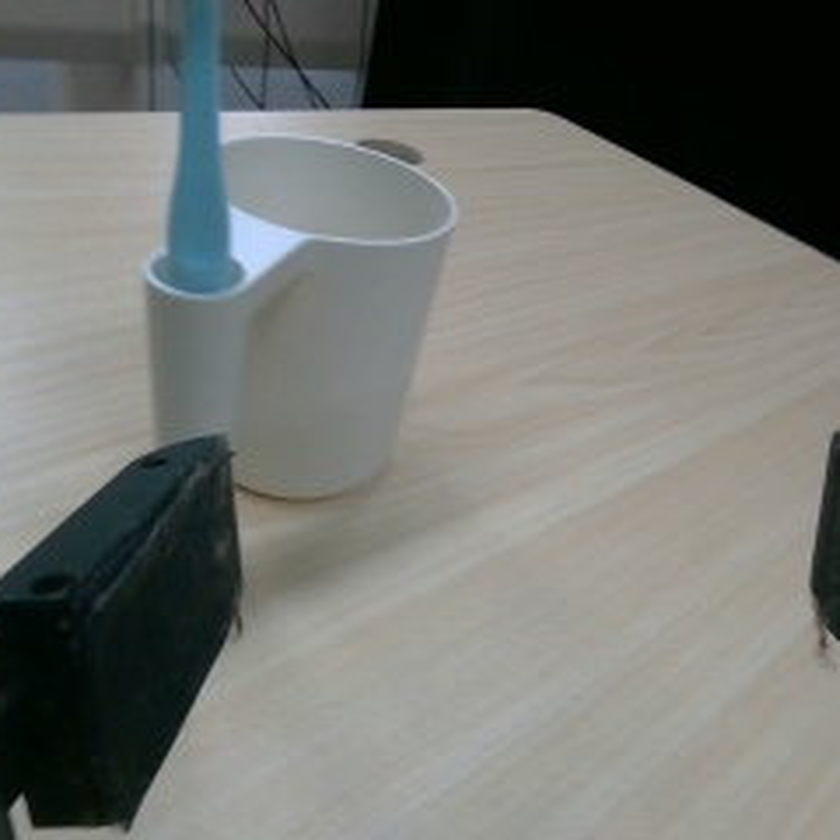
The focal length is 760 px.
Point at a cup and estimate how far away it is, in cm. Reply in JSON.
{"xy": [323, 316], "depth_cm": 20.4}
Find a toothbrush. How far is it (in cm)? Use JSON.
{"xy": [197, 159], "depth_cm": 14.1}
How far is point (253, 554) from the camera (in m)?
0.231
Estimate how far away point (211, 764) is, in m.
0.179
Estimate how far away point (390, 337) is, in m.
0.220
